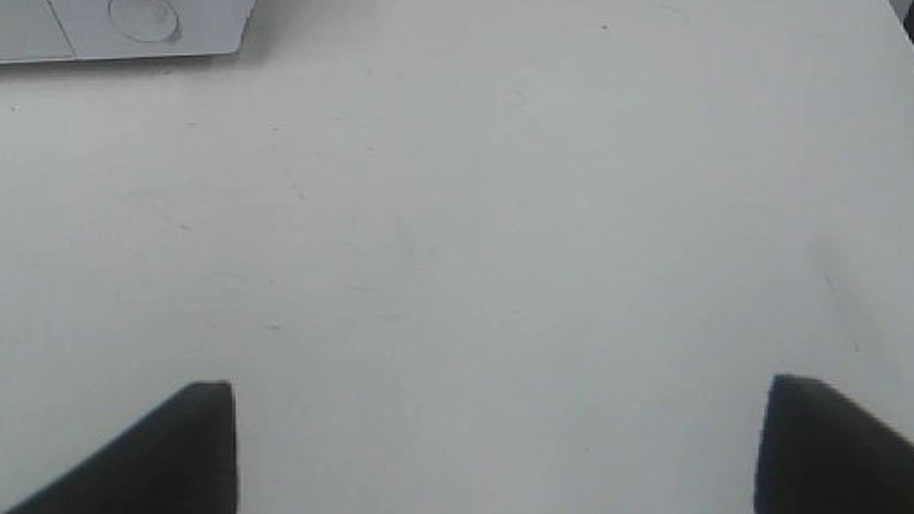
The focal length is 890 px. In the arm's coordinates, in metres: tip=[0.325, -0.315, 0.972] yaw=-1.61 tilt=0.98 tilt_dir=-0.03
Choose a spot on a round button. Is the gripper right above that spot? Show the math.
Round button: at (143, 15)
Spot straight below the gripper: below the picture
Error right in the picture ≈ -0.189 m
Error up in the picture ≈ 0.330 m
Picture right, in the arm's axes = (cos(yaw), sin(yaw)) = (cos(-1.61), sin(-1.61)) = (-0.039, -0.999)
Picture up, in the arm's axes = (-sin(yaw), cos(yaw)) = (0.999, -0.039)
Move = error right * picture right + error up * picture up = -0.189 * (-0.039, -0.999) + 0.330 * (0.999, -0.039) = (0.337, 0.176) m
New position = tip + move = (0.325, -0.315) + (0.337, 0.176) = (0.662, -0.139) m
Distance to move = sqrt(0.337^2 + 0.176^2) = 0.380 m
Lined up (within 0.02 m)? 0.380 >= 0.02, so no
